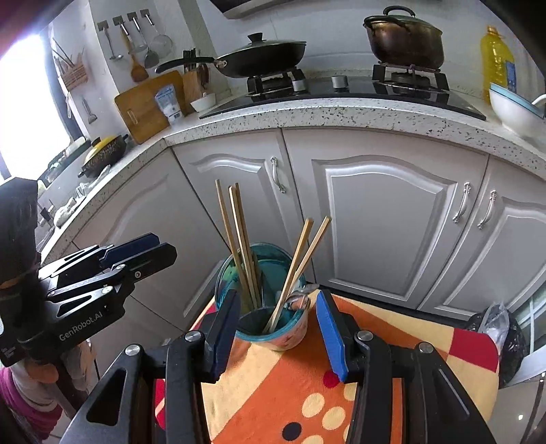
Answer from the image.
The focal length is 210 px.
<question>Is the cup @ 264,311 nearer than 5 in to the camera or not?</question>
<answer>No.</answer>
<question>what is distance of the spot at 233,257 to the camera</question>
<answer>About 11.2 in.</answer>
<question>How far away from the viewer does the spot at 266,345 sit?</question>
<answer>About 10.2 in.</answer>
<question>I'd like the distance from the camera to the spot at 210,108.</question>
<answer>About 28.5 in.</answer>
<question>What's the as-the-crow-flies distance from the cup @ 264,311 to the spot at 266,345?</question>
<answer>About 1.9 in.</answer>
<question>What's the distance from my viewpoint to the spot at 128,221?</question>
<answer>About 22.1 in.</answer>
<question>Determine whether the spot at 156,100 is positioned at a distance of less than 47 in from the camera.</question>
<answer>Yes.</answer>
